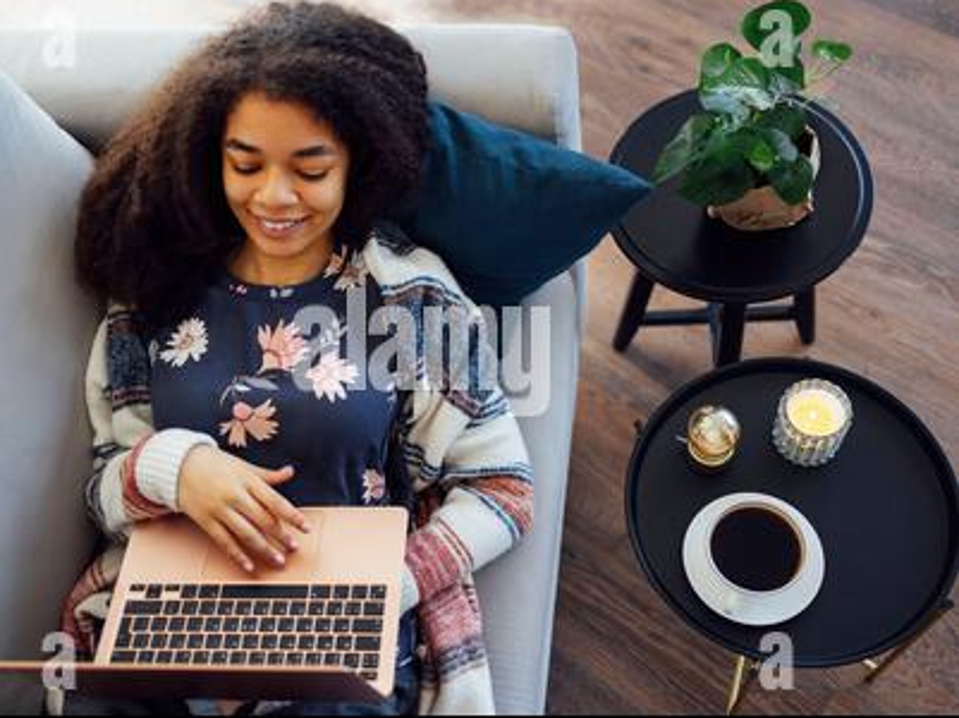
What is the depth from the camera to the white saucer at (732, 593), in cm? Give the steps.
Opposite edges: (681, 559), (824, 559)
Physical span parallel to the image plane: about 16.6 cm
Span in pixels = 824 - 681 = 143 px
Focal length: about 1030 px
Distance from the camera = focal length * physical span / span in pixels = 1030 * 16.6 / 143 = 119.6 cm
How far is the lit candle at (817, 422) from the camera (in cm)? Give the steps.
Opposite edges: (812, 378), (812, 467)
Physical span parallel to the image plane: about 10.6 cm
Span in pixels = 467 - 378 = 89 px
Distance from the camera = focal length * physical span / span in pixels = 1030 * 10.6 / 89 = 122.7 cm
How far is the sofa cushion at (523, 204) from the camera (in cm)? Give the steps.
Opposite edges: (429, 111), (650, 191)
Physical span parallel to the image plane: about 27.9 cm
Span in pixels = sqrt((650 - 429)^2 + (191 - 111)^2) = 235 px
Distance from the camera = focal length * physical span / span in pixels = 1030 * 27.9 / 235 = 122.3 cm
